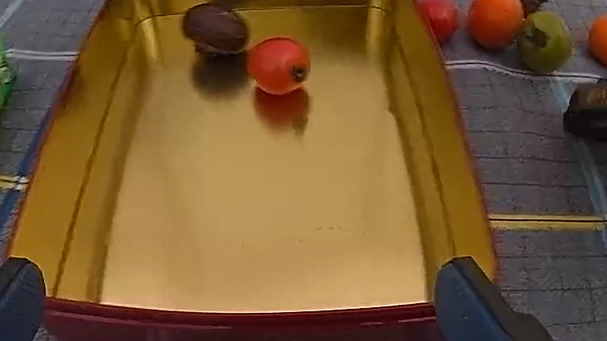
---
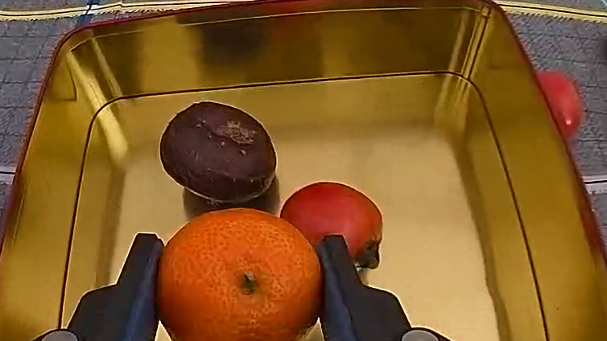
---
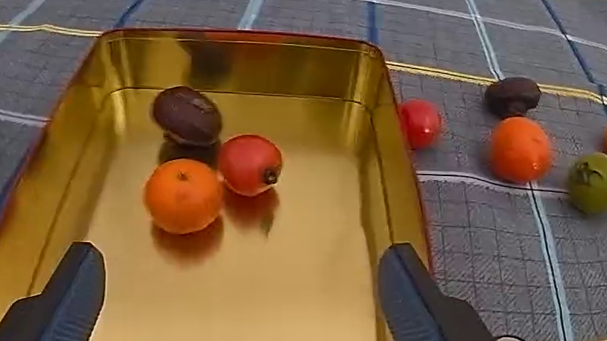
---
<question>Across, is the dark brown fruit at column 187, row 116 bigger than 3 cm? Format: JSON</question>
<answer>{"result": true}</answer>
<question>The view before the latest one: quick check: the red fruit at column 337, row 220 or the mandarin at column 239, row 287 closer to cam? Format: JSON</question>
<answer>{"result": "mandarin"}</answer>
